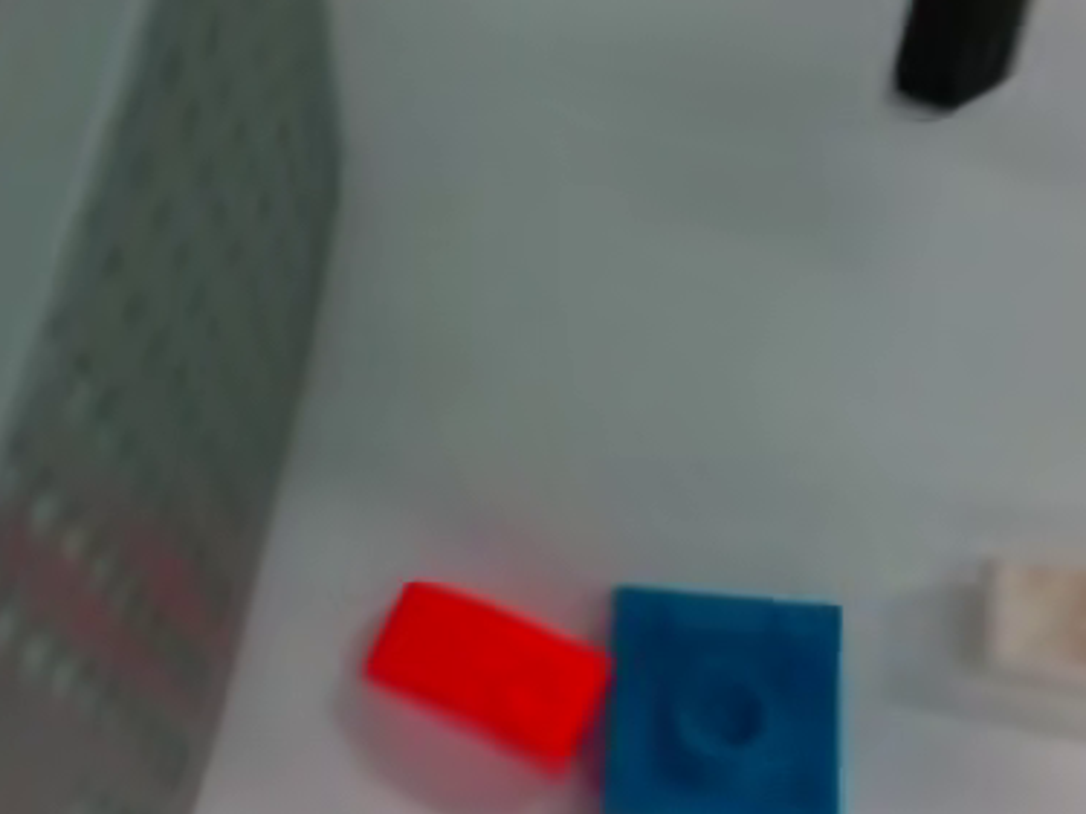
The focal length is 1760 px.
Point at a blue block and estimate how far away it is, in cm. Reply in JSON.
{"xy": [728, 682], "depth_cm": 24.7}
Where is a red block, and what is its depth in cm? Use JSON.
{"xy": [450, 653], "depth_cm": 24.6}
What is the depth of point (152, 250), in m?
0.165
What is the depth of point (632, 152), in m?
0.287
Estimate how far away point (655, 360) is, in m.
0.274
